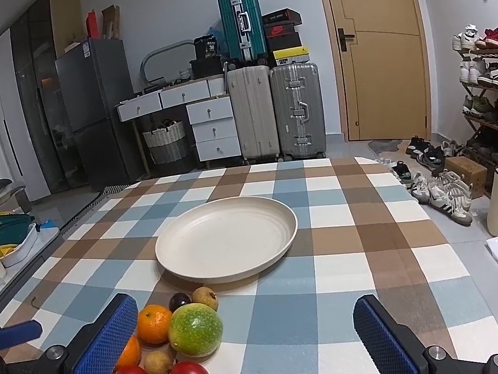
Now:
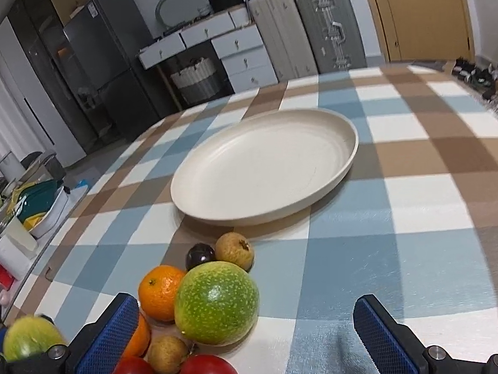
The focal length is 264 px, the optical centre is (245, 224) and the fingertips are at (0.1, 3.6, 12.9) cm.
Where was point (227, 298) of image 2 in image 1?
[205, 324]
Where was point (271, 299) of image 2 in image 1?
[229, 331]
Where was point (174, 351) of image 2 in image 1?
[165, 360]
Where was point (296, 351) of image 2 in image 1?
[247, 363]
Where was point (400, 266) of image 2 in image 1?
[317, 314]
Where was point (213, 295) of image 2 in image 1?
[196, 321]
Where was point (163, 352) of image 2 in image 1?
[157, 360]
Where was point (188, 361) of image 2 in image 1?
[173, 368]
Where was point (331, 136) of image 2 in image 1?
[279, 223]
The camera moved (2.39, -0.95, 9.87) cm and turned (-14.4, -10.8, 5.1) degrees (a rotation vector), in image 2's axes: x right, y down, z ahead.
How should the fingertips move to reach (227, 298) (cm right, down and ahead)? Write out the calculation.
In image 1: (205, 324)
Lens distortion: too large to triangulate
Estimated depth: about 14.5 cm
Right of the camera: about -1.1 cm
Down from the camera: about 4.2 cm
Offset = (right, down, depth) - fingertips = (-1.1, 4.2, 14.5) - (0.1, 3.6, 12.9) = (-1.2, 0.6, 1.6) cm
If I closed now, would that point be between the fingertips? maybe
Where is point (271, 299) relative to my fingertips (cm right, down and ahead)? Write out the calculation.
In image 1: (229, 331)
Lens distortion: too large to triangulate
Estimated depth: about 18.3 cm
Right of the camera: about 1.8 cm
Down from the camera: about 5.4 cm
Offset = (right, down, depth) - fingertips = (1.8, 5.4, 18.3) - (0.1, 3.6, 12.9) = (1.7, 1.8, 5.4) cm
If I closed now, would that point be between the fingertips? no
